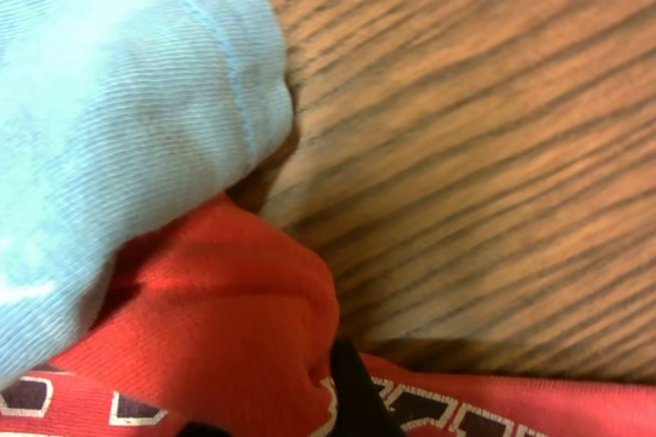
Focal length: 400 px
Q: How far sideways, vertically and forward or back is the blue fabric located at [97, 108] from the tool tip?
A: You'd move 1.4 in left, 2.3 in up and 0.0 in forward.
